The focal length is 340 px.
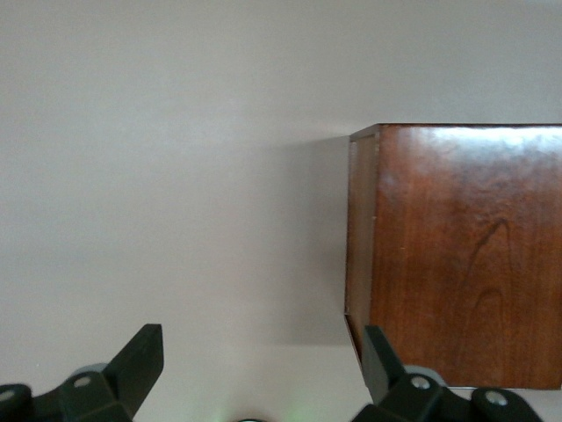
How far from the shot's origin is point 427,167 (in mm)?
406

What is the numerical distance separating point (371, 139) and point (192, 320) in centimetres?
48.6

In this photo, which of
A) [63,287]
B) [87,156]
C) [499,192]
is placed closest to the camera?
[499,192]

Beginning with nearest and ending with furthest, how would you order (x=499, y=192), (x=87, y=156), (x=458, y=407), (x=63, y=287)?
(x=458, y=407) → (x=499, y=192) → (x=87, y=156) → (x=63, y=287)

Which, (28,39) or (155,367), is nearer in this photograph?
(155,367)

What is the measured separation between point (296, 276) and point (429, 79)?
0.428m

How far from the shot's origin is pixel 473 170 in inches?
15.94

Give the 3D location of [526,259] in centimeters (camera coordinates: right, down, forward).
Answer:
(30.2, 5.6, 41.9)

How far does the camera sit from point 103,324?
0.683 meters

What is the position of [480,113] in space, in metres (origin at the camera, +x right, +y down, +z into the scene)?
(0.349, -0.179, 0.598)

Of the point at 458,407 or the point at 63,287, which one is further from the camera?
the point at 63,287

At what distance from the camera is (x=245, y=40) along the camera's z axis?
59.1 cm

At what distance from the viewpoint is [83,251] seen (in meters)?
0.661

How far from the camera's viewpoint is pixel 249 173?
2.057 feet

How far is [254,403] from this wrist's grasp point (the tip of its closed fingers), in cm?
63.2

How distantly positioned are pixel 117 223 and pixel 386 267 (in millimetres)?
503

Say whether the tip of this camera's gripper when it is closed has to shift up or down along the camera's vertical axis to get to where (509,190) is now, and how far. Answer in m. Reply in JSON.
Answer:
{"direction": "up", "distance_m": 0.092}

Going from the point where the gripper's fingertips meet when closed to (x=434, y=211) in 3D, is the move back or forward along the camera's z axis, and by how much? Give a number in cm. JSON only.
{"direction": "forward", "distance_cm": 25.0}

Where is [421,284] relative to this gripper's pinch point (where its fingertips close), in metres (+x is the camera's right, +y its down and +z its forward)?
(0.184, 0.026, 0.265)

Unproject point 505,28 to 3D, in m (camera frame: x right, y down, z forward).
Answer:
(0.377, -0.317, 0.575)

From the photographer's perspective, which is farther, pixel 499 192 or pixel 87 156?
pixel 87 156

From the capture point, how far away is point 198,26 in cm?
59.0

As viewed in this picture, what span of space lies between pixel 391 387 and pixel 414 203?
336 millimetres

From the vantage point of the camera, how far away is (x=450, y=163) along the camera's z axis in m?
0.405

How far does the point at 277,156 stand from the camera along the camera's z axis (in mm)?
621

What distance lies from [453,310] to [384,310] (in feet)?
0.289
